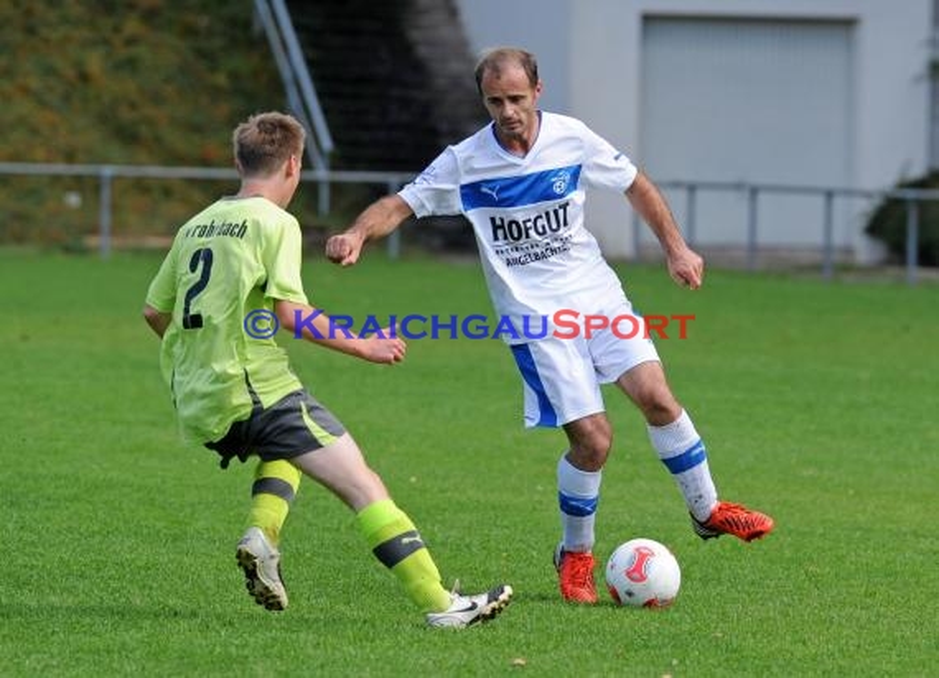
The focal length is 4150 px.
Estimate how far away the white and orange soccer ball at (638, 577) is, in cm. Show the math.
Endpoints: (605, 573), (681, 573)
True size ≈ 26.7 cm
Size in pixels = 681 − 605 = 76 px
Depth = focal length × true size / size in pixels = 4150 × 26.7 / 76 = 1458.0 cm
